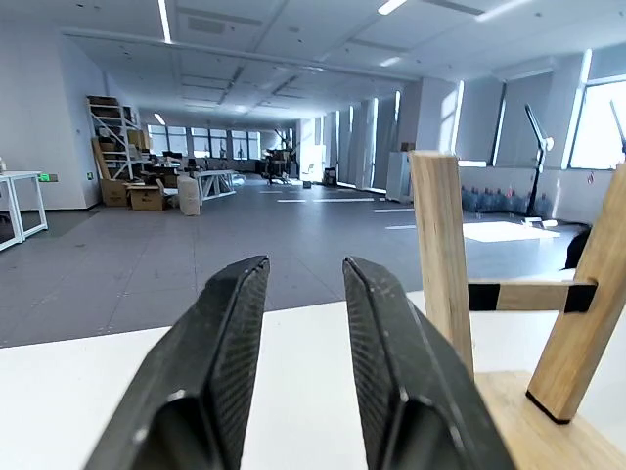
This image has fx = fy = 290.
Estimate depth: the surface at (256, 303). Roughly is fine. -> The surface at (256, 303) has a depth from the camera of 8 centimeters.
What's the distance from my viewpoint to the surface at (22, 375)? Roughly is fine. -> The surface at (22, 375) has a depth from the camera of 30 centimeters.
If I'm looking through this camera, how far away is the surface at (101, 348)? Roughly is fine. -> Relative to the camera, the surface at (101, 348) sits at a depth of 36 centimeters.
